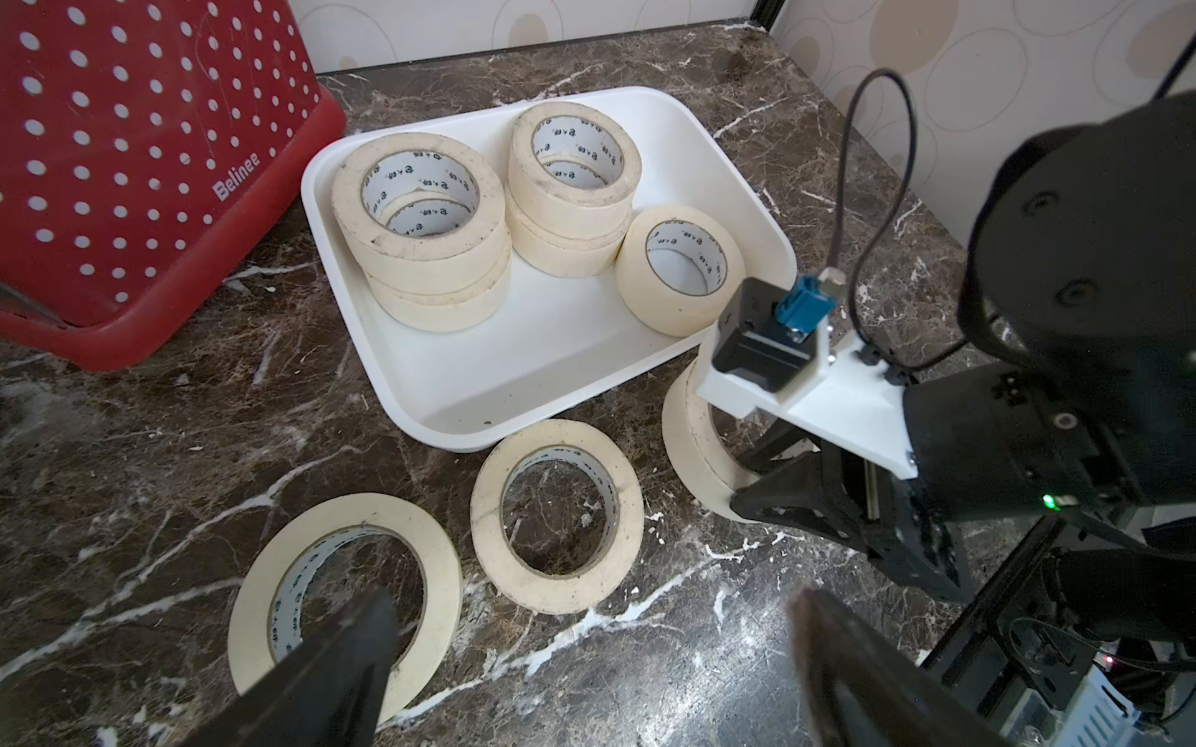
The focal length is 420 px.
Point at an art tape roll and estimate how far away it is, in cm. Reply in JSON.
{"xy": [570, 442], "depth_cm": 29.6}
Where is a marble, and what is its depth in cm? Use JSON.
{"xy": [159, 462], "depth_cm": 27.0}
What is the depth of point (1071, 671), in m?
0.341
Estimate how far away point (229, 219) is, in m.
0.299
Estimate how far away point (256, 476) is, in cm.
27.9
